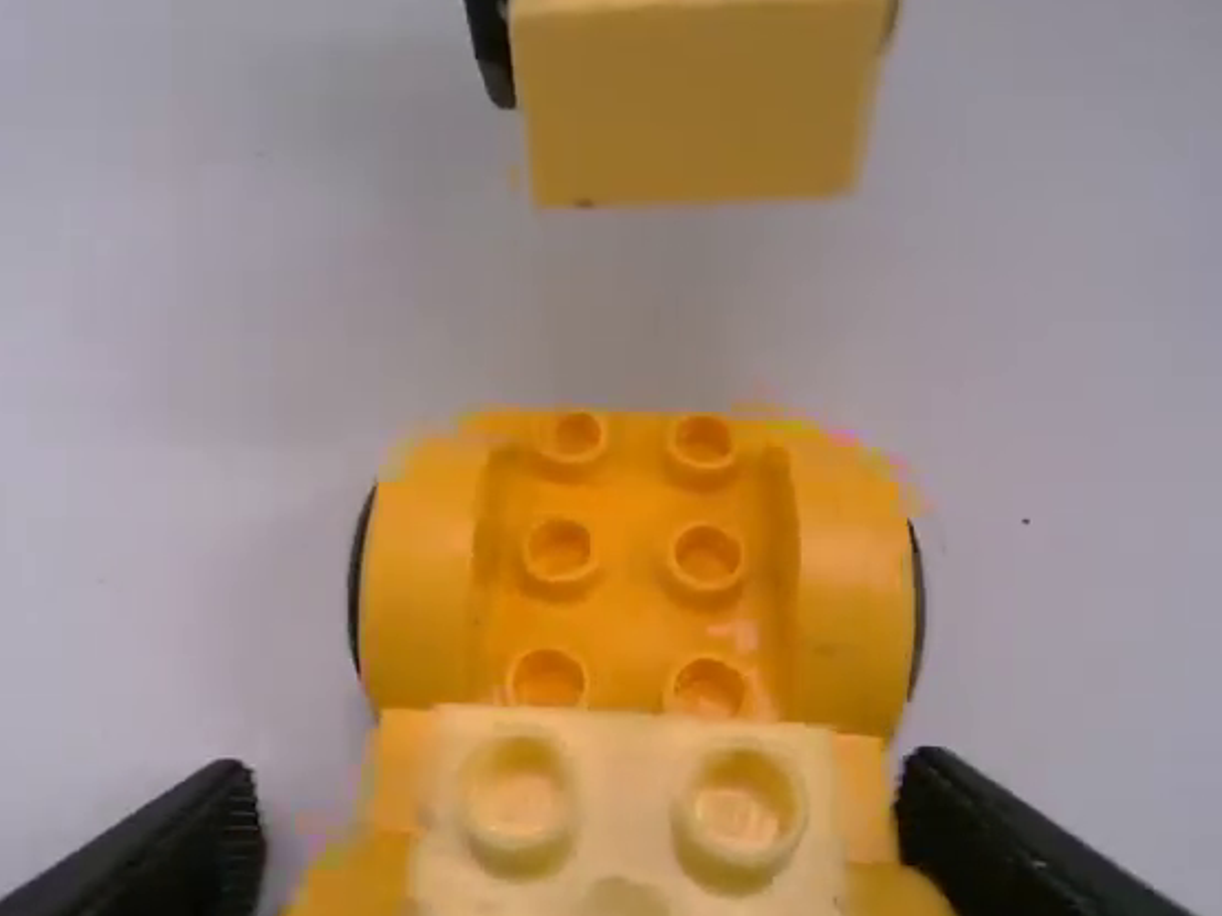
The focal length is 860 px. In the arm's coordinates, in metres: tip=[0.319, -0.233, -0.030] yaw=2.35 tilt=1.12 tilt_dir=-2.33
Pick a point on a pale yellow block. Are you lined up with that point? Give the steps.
Pale yellow block: at (619, 868)
Where the gripper would land if lowered straight down: (578, 802)
Offset right in the image: about 0.005 m
Offset up in the image: about -0.015 m
Image right, in the arm's axes = (cos(yaw), sin(yaw)) = (cos(2.35), sin(2.35)) = (-0.703, 0.711)
Image up, in the arm's axes = (-sin(yaw), cos(yaw)) = (-0.711, -0.703)
Move = offset right * image right + offset up * image up = 0.005 * (-0.703, 0.711) + (-0.015) * (-0.711, -0.703) = (0.007, 0.014) m
New position = tip + move = (0.319, -0.233) + (0.007, 0.014) = (0.326, -0.219) m
Length of the move = sqrt(0.007^2 + 0.014^2) = 0.016 m
Lined up (within 0.02 m)? 0.016 < 0.02, so yes
